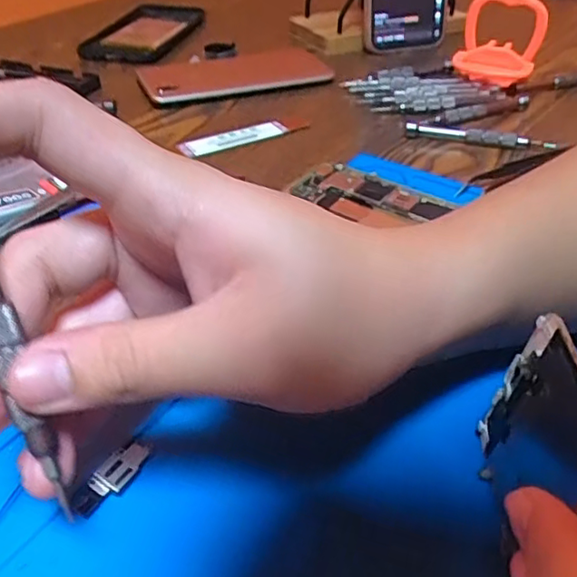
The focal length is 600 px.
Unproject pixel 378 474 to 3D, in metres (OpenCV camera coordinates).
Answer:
(0.032, 0.065, 0.212)

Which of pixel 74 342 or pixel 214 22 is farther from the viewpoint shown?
pixel 214 22

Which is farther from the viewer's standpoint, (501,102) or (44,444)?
(501,102)

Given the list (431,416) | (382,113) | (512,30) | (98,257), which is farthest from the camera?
(512,30)

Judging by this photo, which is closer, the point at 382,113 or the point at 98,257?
the point at 98,257

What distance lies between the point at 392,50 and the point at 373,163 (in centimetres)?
24.3

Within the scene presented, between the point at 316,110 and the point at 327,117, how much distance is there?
1.4 centimetres

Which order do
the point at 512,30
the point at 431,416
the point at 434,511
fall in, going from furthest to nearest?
1. the point at 512,30
2. the point at 431,416
3. the point at 434,511

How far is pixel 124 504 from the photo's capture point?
0.653 ft

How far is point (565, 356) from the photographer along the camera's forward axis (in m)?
0.171

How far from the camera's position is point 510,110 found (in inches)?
18.07

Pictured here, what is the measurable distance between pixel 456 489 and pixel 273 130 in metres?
0.298

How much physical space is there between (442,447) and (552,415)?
57 millimetres

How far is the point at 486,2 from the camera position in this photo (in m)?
0.477

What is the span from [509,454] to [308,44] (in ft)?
1.627

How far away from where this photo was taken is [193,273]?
16.7 cm

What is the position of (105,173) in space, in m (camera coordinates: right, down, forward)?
(-0.048, -0.030, 0.159)

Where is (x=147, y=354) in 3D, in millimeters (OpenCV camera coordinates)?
(-36, 17, 154)

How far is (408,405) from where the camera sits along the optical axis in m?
0.238

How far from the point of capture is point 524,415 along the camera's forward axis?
189 mm

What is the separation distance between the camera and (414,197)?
1.136 feet

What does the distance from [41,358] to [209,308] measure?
0.045m

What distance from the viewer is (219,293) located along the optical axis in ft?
0.529
